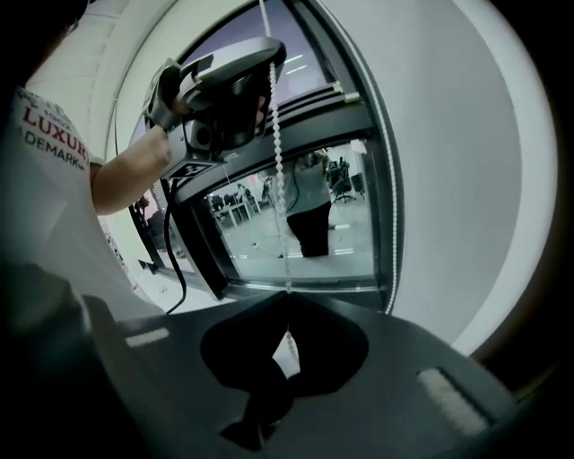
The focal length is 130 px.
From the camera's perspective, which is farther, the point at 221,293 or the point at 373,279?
the point at 221,293

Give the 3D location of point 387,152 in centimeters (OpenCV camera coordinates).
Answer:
(20.7, -15.7, 23.1)

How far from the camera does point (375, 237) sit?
18.96 inches

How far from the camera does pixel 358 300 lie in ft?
1.696

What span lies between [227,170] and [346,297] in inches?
27.73

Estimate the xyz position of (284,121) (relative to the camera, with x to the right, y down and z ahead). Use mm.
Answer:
(-15, -267, 293)

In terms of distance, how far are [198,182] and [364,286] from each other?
0.850 m

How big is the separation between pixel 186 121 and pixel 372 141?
0.383 meters

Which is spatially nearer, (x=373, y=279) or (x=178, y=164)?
(x=178, y=164)

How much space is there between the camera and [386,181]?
0.945ft

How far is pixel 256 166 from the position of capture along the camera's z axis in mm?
400

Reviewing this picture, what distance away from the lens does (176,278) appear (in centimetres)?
109.1

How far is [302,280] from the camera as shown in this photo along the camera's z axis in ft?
2.327

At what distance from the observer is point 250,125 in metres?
0.136

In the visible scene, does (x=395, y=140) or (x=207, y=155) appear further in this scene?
(x=395, y=140)

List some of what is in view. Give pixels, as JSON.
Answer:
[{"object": "window glass", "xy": [296, 243]}]

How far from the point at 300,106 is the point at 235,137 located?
0.789 ft

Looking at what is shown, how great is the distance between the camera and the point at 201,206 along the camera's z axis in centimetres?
67.6
